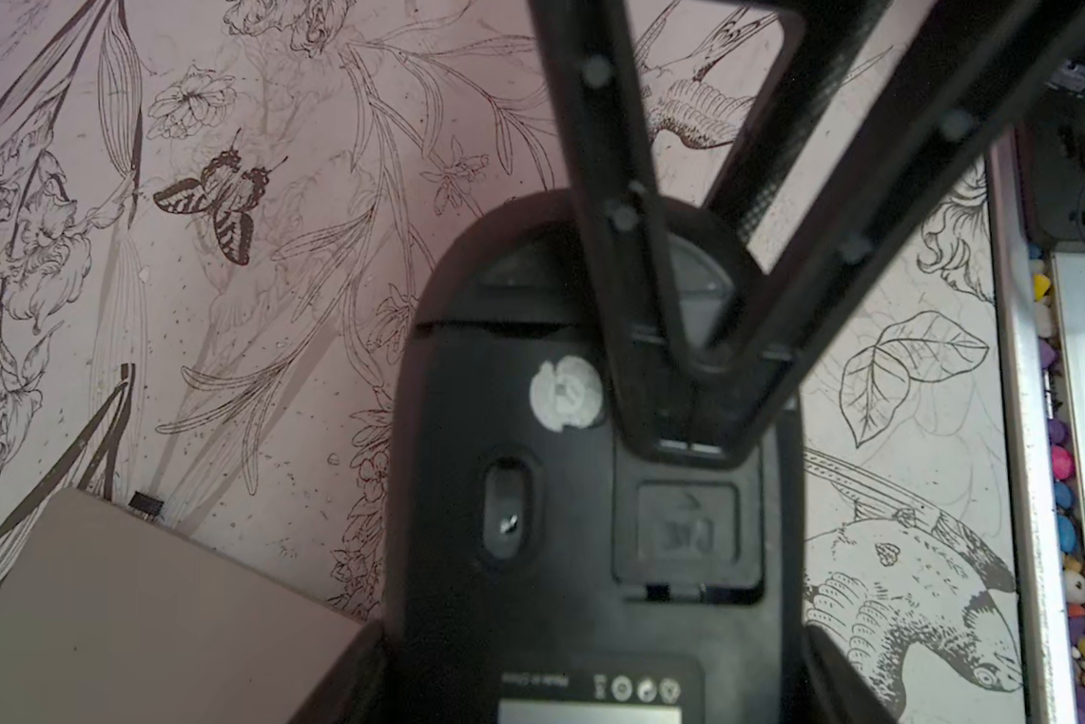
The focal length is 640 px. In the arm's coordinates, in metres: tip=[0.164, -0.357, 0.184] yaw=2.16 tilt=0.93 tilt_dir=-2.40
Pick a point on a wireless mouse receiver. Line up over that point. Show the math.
Wireless mouse receiver: at (143, 505)
Spot straight below the gripper: (597, 659)
Gap right in the image: about -0.258 m
Gap up in the image: about 0.055 m
Image right, in the arm's axes = (cos(yaw), sin(yaw)) = (cos(2.16), sin(2.16)) = (-0.556, 0.831)
Image up, in the arm's axes = (-sin(yaw), cos(yaw)) = (-0.831, -0.556)
Move = gap right * image right + gap up * image up = -0.258 * (-0.556, 0.831) + 0.055 * (-0.831, -0.556) = (0.098, -0.245) m
New position = tip + move = (0.164, -0.357) + (0.098, -0.245) = (0.262, -0.602) m
Distance to move = sqrt(0.098^2 + (-0.245)^2) = 0.264 m
Lined up before moving (within 0.02 m)? 0.264 >= 0.02, so no
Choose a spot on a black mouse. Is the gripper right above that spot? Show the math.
Black mouse: at (590, 577)
Spot straight below the gripper: (597, 659)
Gap right in the image: about 0.003 m
Gap up in the image: about 0.009 m
Image right, in the arm's axes = (cos(yaw), sin(yaw)) = (cos(2.16), sin(2.16)) = (-0.556, 0.831)
Image up, in the arm's axes = (-sin(yaw), cos(yaw)) = (-0.831, -0.556)
Move = gap right * image right + gap up * image up = 0.003 * (-0.556, 0.831) + 0.009 * (-0.831, -0.556) = (-0.009, -0.003) m
New position = tip + move = (0.164, -0.357) + (-0.009, -0.003) = (0.155, -0.360) m
Distance to move = sqrt((-0.009)^2 + (-0.003)^2) = 0.009 m
Lined up (within 0.02 m)? 0.009 < 0.02, so yes
